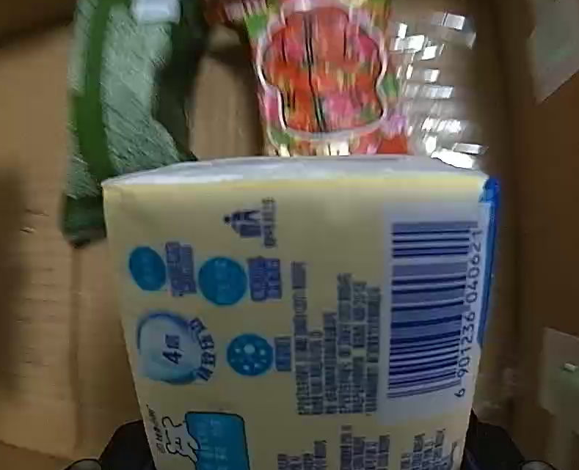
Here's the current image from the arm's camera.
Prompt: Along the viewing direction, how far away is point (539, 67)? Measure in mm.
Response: 132 mm

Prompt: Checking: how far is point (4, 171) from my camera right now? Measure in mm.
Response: 203 mm

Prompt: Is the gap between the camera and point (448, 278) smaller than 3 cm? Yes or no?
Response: No

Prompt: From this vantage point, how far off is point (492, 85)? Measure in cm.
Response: 16.9 cm

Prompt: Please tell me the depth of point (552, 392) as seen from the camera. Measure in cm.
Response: 12.2 cm

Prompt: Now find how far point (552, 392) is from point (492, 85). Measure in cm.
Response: 12.4 cm

